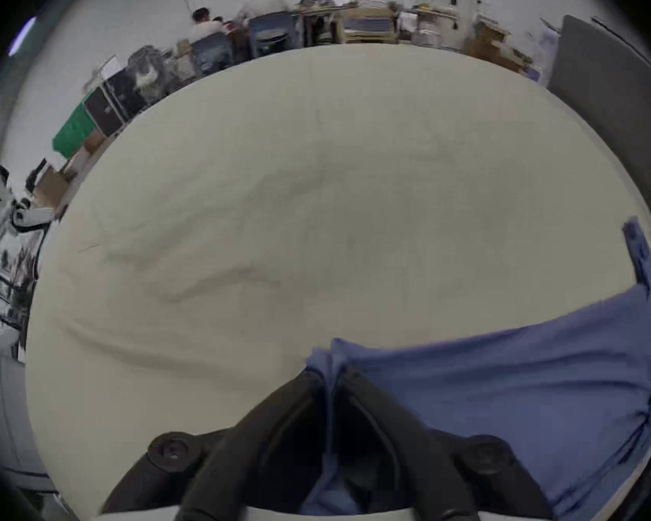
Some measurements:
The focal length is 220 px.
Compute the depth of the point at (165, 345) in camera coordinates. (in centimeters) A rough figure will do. ~13 centimetres.
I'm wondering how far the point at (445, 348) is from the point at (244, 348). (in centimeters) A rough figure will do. ~13 centimetres.
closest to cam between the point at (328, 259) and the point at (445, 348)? The point at (445, 348).
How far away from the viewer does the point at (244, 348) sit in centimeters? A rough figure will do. ~13 centimetres.
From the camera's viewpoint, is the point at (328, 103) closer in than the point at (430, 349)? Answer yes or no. No.
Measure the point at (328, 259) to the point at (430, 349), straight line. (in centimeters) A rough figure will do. ~9 centimetres.
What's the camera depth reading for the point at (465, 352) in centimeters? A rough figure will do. ~11 centimetres.
